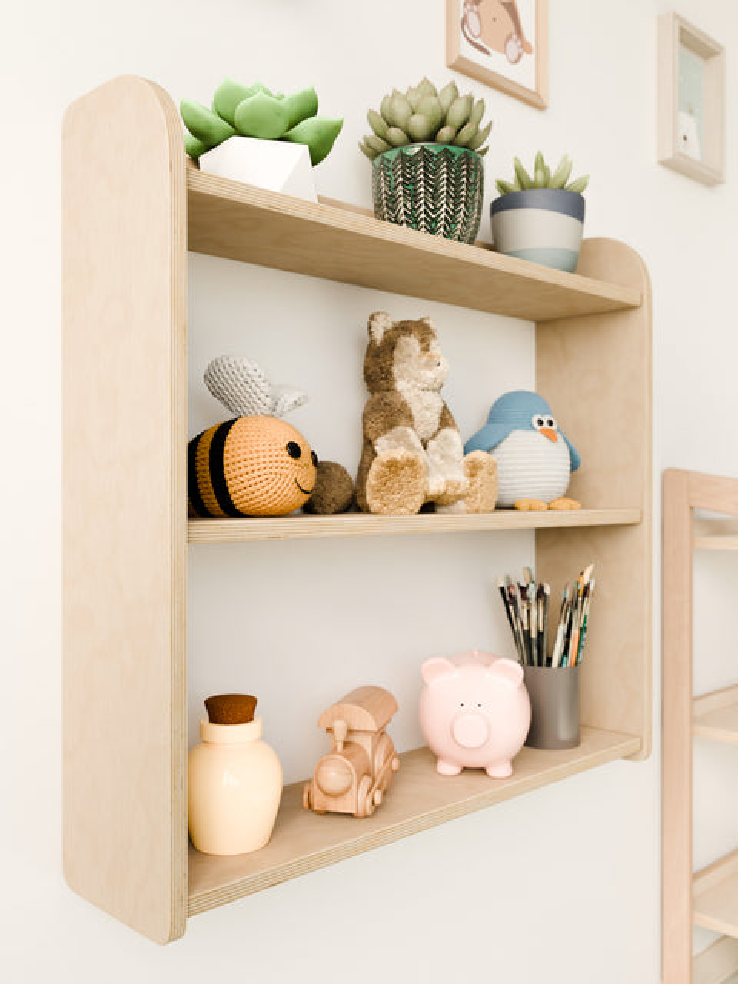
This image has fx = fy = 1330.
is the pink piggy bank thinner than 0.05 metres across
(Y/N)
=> N
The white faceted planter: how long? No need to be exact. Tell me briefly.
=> Around 0.1 metres long.
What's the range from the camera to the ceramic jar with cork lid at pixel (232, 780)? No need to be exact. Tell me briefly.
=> It's about 1.2 metres away.
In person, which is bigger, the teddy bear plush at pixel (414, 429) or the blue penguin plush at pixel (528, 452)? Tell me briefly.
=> I think the teddy bear plush.
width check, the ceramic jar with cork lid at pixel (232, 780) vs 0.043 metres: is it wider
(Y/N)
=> Y
